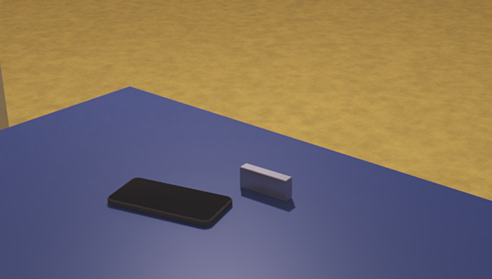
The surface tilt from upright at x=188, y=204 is 90°.
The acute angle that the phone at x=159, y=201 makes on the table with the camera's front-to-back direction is 64°.
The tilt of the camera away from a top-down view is 67°.
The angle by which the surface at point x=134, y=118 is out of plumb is 90°.
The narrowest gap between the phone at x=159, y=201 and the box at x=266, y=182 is 40mm.
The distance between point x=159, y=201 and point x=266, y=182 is 136mm.
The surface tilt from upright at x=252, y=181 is 0°.
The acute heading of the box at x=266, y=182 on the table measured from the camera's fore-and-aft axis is 53°.
